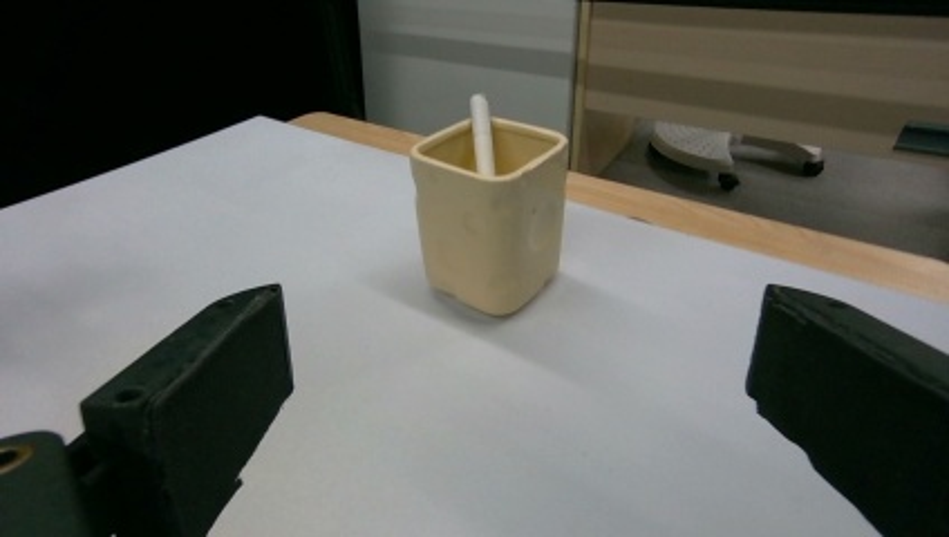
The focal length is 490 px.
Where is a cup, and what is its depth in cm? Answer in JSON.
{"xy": [489, 215], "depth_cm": 28.1}
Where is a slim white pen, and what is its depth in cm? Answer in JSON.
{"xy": [480, 104], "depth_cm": 32.9}
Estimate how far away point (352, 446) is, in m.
0.26
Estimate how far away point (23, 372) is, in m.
0.32
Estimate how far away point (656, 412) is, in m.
0.27
